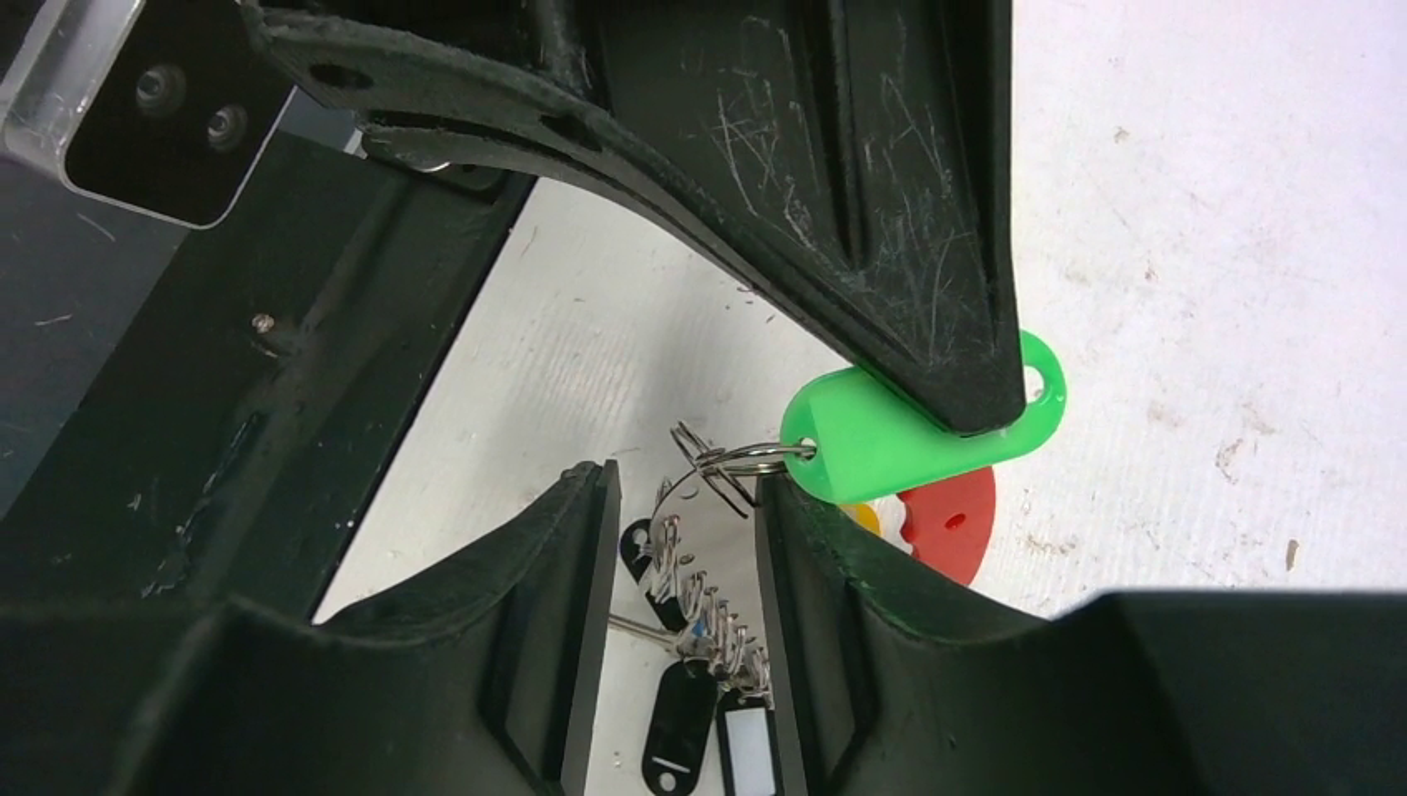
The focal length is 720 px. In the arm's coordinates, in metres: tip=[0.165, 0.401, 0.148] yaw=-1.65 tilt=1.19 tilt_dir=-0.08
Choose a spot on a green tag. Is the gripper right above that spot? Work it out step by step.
Green tag: at (886, 451)
Going straight down, the gripper lands at: (690, 555)
Error right in the image ≈ 0.034 m
Error up in the image ≈ -0.001 m
Image right, in the arm's axes = (cos(yaw), sin(yaw)) = (cos(-1.65), sin(-1.65)) = (-0.079, -0.997)
Image up, in the arm's axes = (-sin(yaw), cos(yaw)) = (0.997, -0.079)
Move = error right · image right + error up · image up = 0.034 · (-0.079, -0.997) + (-0.001) · (0.997, -0.079) = (-0.004, -0.034) m
Goal = tip + move = (0.165, 0.401) + (-0.004, -0.034) = (0.161, 0.367) m
Length of the move = √((-0.004)² + (-0.034)²) = 0.034 m
Lined up (within 0.02 m)? 0.034 ≥ 0.02, so no
